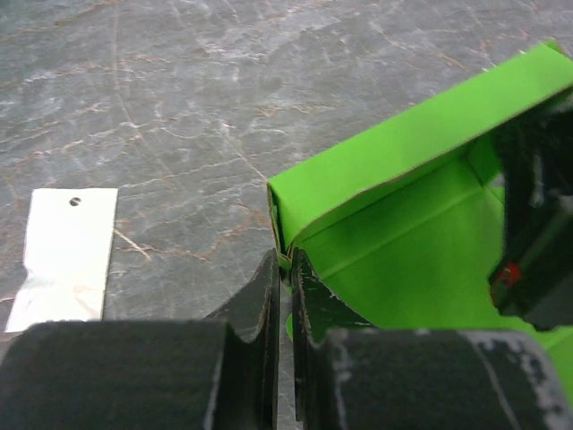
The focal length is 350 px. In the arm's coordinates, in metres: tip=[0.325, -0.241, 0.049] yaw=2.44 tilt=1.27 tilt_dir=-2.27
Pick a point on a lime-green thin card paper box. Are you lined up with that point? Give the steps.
Lime-green thin card paper box: at (395, 210)
Where the gripper would land if lowered straight down: (286, 261)
Offset right in the image: about 0.059 m
Offset up in the image: about 0.037 m
Image right, in the arm's axes = (cos(yaw), sin(yaw)) = (cos(2.44), sin(2.44)) = (-0.764, 0.645)
Image up, in the arm's axes = (-sin(yaw), cos(yaw)) = (-0.645, -0.764)
Move = offset right * image right + offset up * image up = 0.059 * (-0.764, 0.645) + 0.037 * (-0.645, -0.764) = (-0.069, 0.010) m
Target = tip + move = (0.325, -0.241) + (-0.069, 0.010) = (0.256, -0.231) m
Length of the move = sqrt((-0.069)^2 + 0.010^2) = 0.070 m
Lined up (within 0.02 m)? 0.070 >= 0.02, so no
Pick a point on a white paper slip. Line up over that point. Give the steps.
White paper slip: at (70, 221)
Where the gripper would land if lowered straight down: (286, 261)
Offset right in the image: about -0.123 m
Offset up in the image: about 0.034 m
Image right, in the arm's axes = (cos(yaw), sin(yaw)) = (cos(2.44), sin(2.44)) = (-0.764, 0.645)
Image up, in the arm's axes = (-sin(yaw), cos(yaw)) = (-0.645, -0.764)
Move = offset right * image right + offset up * image up = -0.123 * (-0.764, 0.645) + 0.034 * (-0.645, -0.764) = (0.072, -0.105) m
Target = tip + move = (0.325, -0.241) + (0.072, -0.105) = (0.397, -0.346) m
Length of the move = sqrt(0.072^2 + (-0.105)^2) = 0.127 m
Already lined up (within 0.02 m)? 0.127 >= 0.02, so no
